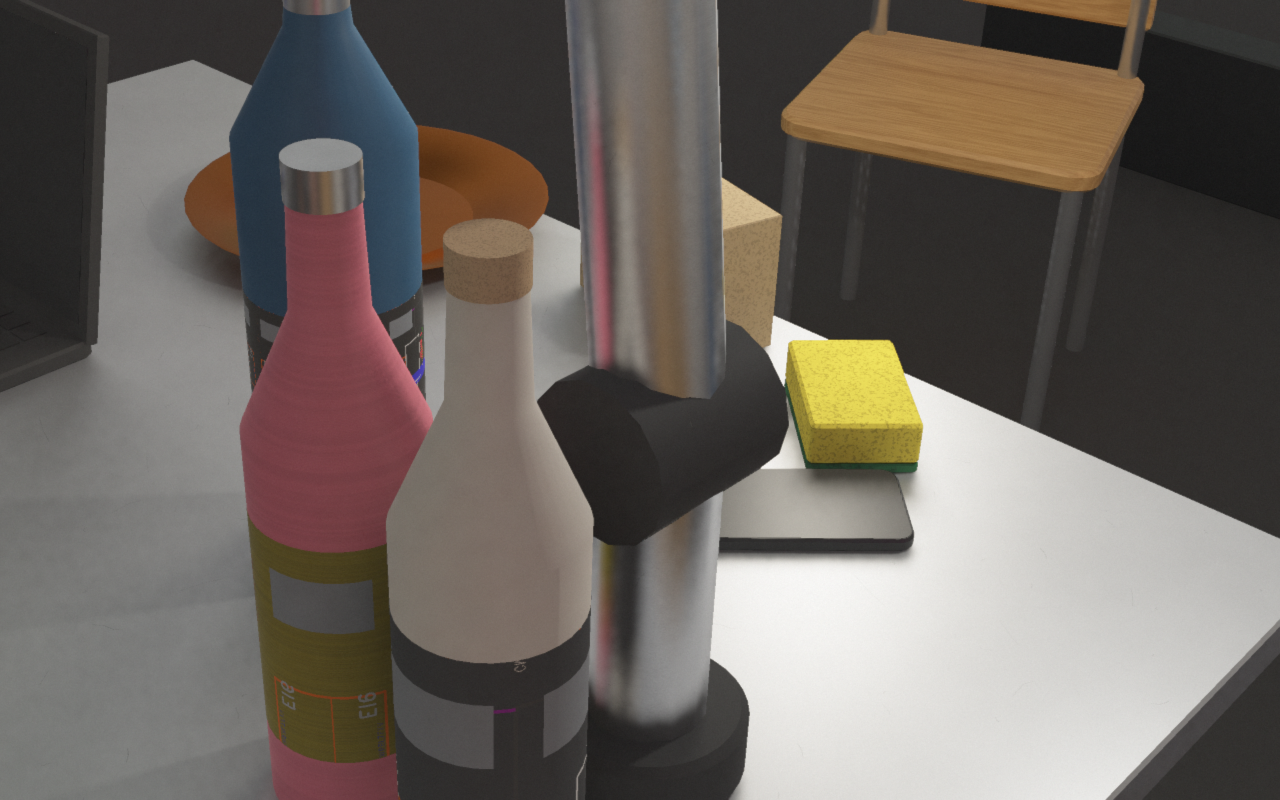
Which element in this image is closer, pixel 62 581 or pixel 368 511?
pixel 368 511

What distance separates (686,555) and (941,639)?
8.93 inches

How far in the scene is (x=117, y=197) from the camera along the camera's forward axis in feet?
4.241

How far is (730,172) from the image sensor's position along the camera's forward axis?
131.56 inches

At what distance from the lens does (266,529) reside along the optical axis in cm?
68.6

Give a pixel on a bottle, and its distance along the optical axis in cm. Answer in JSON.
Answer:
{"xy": [490, 557], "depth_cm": 60.7}

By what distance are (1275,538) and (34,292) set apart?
30.23 inches

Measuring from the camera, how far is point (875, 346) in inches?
42.41

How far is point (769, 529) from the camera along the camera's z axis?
0.949 meters

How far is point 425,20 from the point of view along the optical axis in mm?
4007

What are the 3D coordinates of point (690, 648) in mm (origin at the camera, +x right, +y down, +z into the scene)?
(22, 106, 743)

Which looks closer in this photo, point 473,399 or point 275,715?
point 473,399

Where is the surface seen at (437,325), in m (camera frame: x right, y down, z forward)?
(-0.133, -0.049, 1.146)

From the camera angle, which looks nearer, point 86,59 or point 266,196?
point 266,196

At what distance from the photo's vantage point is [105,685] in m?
0.833

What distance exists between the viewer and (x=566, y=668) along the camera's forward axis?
647 millimetres

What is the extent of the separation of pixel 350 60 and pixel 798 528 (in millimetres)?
351

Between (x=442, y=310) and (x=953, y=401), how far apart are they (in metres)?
0.341

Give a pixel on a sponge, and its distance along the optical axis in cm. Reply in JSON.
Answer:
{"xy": [852, 405], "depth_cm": 101.6}
